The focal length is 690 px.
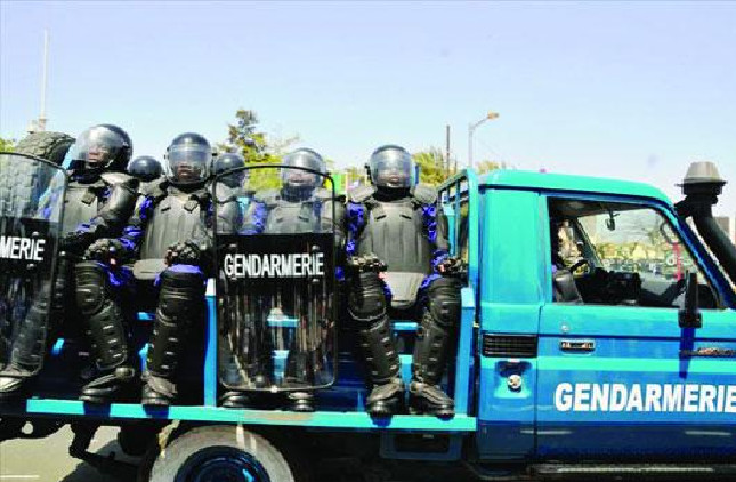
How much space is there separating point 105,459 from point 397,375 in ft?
6.23

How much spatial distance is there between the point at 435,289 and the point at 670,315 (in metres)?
1.35

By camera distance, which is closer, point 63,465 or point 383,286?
point 383,286

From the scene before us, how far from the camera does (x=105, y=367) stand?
375 cm

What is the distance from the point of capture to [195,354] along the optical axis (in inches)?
154

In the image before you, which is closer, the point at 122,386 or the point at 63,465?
the point at 122,386

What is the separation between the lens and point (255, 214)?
12.3 ft

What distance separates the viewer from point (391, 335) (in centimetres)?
376

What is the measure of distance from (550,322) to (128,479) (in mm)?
2712

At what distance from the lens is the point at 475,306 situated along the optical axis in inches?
151

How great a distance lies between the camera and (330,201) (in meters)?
3.73

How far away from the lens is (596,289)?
14.6ft

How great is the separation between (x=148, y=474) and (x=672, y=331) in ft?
9.98

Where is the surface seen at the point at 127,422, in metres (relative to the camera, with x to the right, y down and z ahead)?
(-1.37, 1.03, 3.90)

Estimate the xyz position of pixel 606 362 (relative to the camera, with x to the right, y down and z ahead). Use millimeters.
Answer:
(1323, 674, 3805)

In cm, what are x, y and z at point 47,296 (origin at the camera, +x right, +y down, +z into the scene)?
(-172, 30, 369)

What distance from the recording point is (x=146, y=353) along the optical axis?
389cm

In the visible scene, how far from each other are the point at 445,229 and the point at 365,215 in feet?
1.83

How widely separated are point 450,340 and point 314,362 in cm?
75

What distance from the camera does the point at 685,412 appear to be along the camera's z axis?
152 inches
